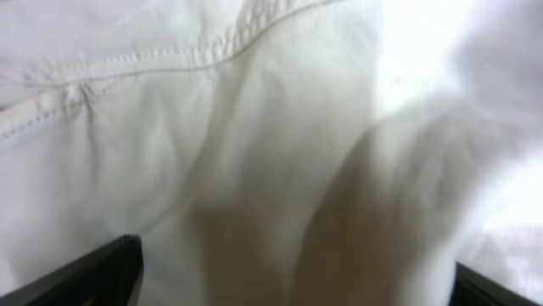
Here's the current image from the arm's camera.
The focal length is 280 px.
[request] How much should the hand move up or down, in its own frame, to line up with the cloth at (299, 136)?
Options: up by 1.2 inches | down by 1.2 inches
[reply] up by 1.2 inches
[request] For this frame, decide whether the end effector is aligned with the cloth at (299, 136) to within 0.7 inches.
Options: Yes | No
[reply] No
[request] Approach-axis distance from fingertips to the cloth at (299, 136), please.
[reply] 1.1 inches.
